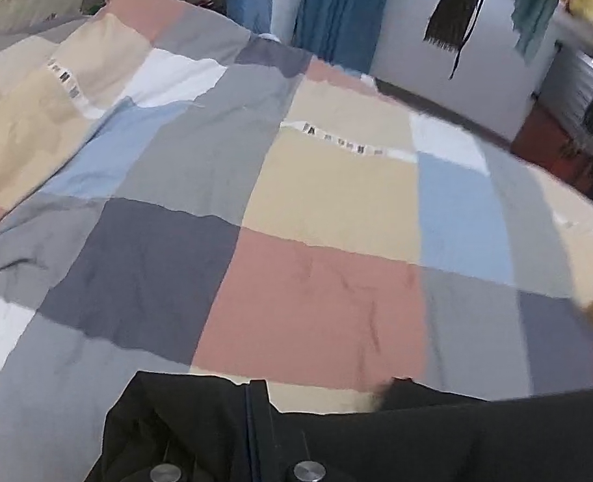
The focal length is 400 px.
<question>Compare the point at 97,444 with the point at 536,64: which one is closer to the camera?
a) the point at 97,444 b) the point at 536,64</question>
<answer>a</answer>
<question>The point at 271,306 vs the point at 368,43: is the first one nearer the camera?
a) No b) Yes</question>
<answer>b</answer>
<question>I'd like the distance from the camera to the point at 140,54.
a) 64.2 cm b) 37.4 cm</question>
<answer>a</answer>
